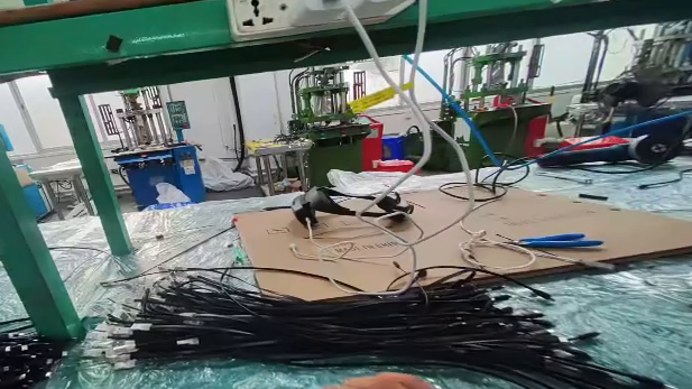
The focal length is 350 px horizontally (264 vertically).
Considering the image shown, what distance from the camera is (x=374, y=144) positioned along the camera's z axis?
4.060 metres

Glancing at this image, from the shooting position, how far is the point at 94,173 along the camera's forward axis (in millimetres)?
602

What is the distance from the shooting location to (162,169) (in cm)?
338.6

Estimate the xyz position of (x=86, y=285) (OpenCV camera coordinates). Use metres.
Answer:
(-0.487, 0.235, 0.545)

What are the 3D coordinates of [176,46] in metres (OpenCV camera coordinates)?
(-0.176, -0.211, 0.350)

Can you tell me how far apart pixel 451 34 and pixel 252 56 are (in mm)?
282

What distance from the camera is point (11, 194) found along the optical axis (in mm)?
302

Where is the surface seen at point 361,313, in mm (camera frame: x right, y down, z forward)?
(17, 211, 484)

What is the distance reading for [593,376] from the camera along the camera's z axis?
0.430 metres

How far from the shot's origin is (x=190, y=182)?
3.380m

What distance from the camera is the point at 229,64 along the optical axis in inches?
23.36

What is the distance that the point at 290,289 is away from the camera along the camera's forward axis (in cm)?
54.7

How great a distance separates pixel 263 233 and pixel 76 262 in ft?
1.498

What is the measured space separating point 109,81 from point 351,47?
425mm

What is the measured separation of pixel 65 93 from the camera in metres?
0.530
